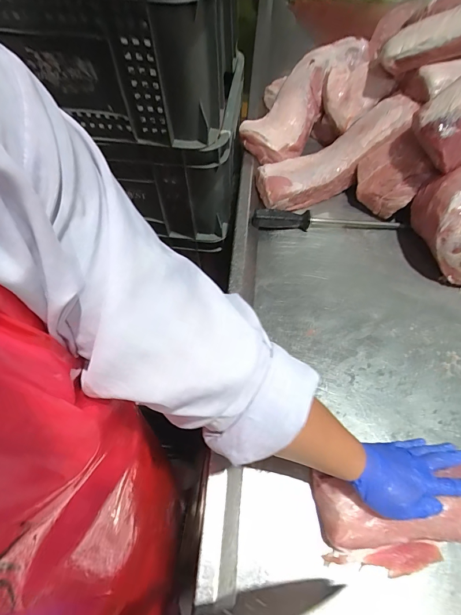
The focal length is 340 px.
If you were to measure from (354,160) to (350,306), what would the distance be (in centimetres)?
32.9

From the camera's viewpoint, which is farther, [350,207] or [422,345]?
[350,207]

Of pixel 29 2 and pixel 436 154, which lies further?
pixel 436 154

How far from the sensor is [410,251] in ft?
2.39

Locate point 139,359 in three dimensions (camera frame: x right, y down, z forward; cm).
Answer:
(-6.3, 3.6, 23.7)

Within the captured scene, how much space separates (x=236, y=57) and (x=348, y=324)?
586 millimetres

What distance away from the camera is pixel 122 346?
23.1cm

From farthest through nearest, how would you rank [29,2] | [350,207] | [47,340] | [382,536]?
[350,207] → [29,2] → [382,536] → [47,340]

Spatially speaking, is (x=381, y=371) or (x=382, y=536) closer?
(x=382, y=536)

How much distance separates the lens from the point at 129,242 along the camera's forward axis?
9.02 inches

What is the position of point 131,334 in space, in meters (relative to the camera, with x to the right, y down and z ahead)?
(-0.065, 0.018, 0.227)

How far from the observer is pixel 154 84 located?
52.2 centimetres

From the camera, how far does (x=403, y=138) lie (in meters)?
0.70

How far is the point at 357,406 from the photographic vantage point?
55.8 cm

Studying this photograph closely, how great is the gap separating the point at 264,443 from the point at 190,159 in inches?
20.07

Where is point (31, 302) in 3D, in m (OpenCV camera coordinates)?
(-0.112, -0.003, 0.193)

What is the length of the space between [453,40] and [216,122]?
513 mm

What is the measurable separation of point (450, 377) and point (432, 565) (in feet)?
0.92

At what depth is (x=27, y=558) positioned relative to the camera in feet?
0.64

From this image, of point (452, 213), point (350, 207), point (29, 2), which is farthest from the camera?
point (350, 207)

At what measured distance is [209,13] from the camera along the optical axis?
0.45m

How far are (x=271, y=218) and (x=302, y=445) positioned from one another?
0.47 meters

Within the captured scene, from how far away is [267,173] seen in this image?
29.70 inches
